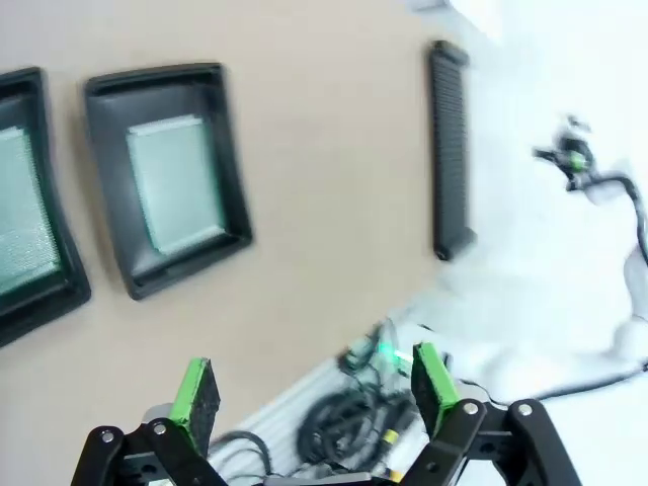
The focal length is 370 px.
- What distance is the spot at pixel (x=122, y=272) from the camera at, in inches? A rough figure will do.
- Around 11 in
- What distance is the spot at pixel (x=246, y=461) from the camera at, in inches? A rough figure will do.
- Around 24 in
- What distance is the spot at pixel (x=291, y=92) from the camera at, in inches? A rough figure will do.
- Around 16 in
